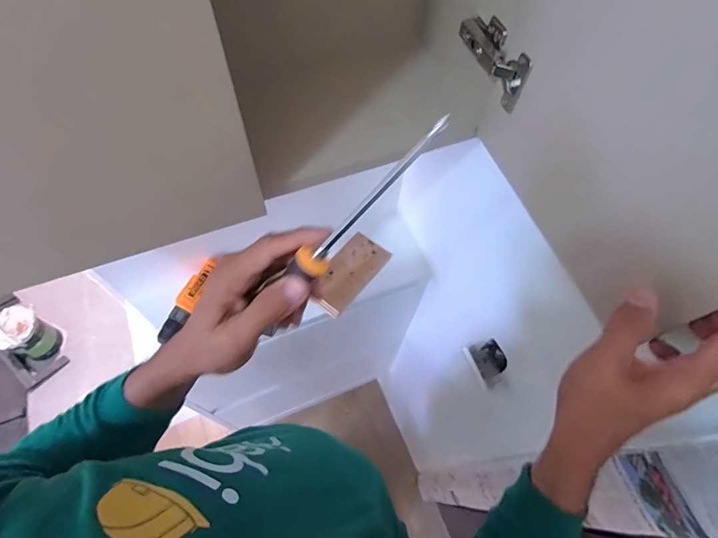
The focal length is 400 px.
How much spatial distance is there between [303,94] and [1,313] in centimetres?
195.2

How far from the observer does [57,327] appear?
6.395 ft

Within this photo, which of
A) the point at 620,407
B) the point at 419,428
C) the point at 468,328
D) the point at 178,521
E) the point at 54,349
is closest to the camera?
the point at 178,521

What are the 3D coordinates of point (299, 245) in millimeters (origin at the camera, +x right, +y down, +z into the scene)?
(-44, -18, 297)

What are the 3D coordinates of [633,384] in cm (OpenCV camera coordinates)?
(19.8, 8.4, 28.8)

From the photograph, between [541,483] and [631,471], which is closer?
[541,483]

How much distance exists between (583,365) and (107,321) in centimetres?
230.8

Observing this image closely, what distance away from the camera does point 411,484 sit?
1680mm

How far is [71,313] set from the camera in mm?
1987

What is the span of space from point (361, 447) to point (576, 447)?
5.430ft

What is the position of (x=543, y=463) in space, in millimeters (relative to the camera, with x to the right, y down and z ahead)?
(160, 168, 346)

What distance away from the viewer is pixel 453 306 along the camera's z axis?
0.909m

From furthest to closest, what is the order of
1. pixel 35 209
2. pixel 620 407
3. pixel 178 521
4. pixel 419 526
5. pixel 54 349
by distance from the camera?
1. pixel 54 349
2. pixel 419 526
3. pixel 35 209
4. pixel 620 407
5. pixel 178 521

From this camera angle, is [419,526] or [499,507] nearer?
[499,507]

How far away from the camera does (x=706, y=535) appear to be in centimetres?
40.0

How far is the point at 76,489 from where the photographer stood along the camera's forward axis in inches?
9.63

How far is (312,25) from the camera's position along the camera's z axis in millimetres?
455

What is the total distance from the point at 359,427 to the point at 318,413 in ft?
0.666

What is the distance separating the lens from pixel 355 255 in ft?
2.857

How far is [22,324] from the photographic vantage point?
1.720m

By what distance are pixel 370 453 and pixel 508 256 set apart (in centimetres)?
141.6

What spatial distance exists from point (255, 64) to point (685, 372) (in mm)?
478

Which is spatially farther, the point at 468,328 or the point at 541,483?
the point at 468,328
